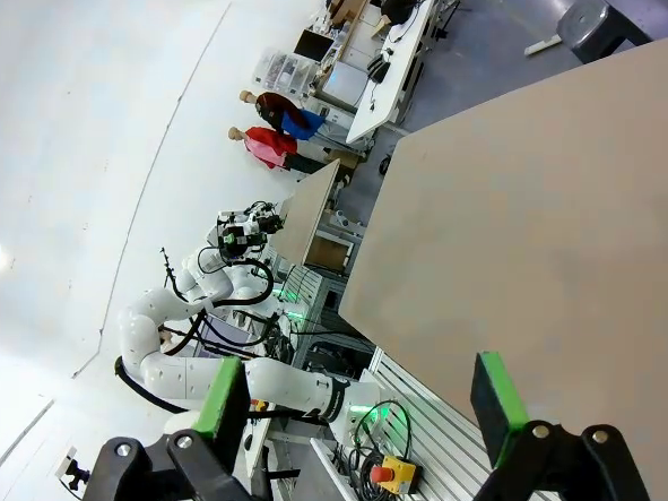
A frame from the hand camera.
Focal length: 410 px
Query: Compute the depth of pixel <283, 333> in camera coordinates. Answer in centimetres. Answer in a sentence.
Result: The distance from the camera to pixel <283, 333> is 225.1 centimetres.
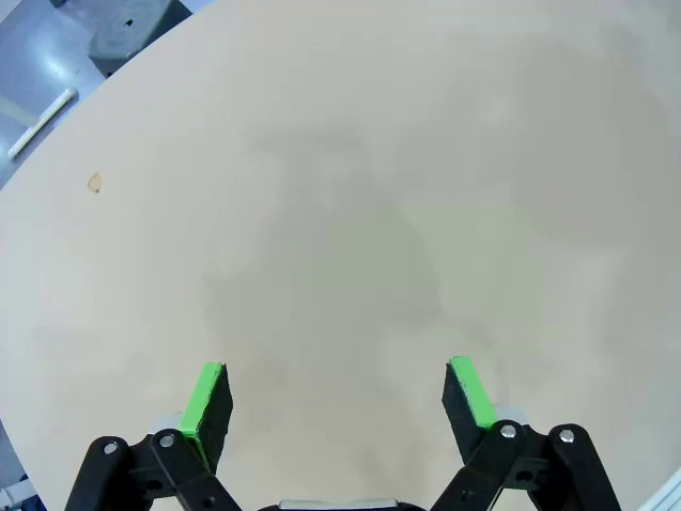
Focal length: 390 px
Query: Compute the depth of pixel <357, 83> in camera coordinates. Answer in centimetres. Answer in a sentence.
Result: The distance from the camera to pixel <357, 83> is 27.2 centimetres.
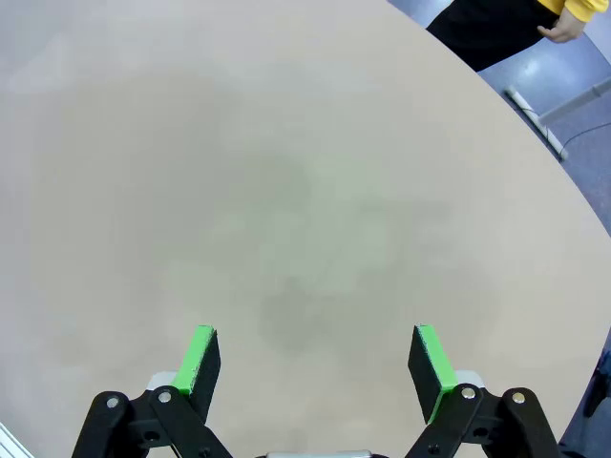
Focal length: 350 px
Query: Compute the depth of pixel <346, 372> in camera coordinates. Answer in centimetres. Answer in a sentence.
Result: The distance from the camera to pixel <346, 372> is 26.0 centimetres.
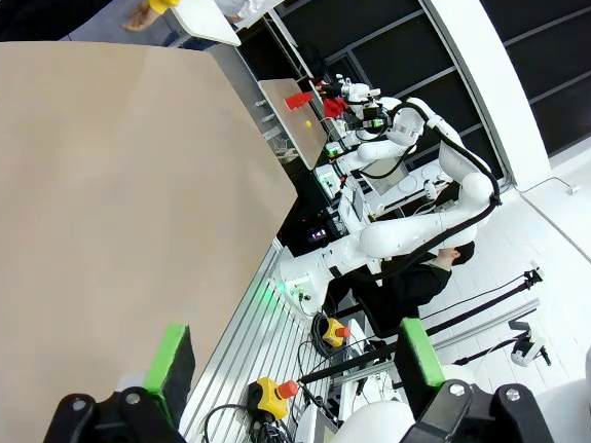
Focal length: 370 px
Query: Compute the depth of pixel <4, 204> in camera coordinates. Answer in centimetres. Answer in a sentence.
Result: The distance from the camera to pixel <4, 204> is 33.4 centimetres.
